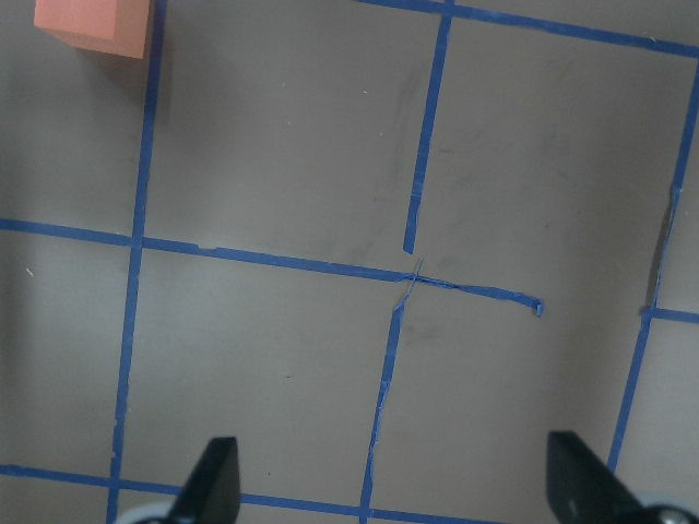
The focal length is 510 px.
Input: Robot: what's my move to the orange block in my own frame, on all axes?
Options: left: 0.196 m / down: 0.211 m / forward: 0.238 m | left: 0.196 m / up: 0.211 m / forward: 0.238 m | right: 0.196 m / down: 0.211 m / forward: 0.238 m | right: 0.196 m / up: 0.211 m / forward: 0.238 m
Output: left: 0.196 m / up: 0.211 m / forward: 0.238 m
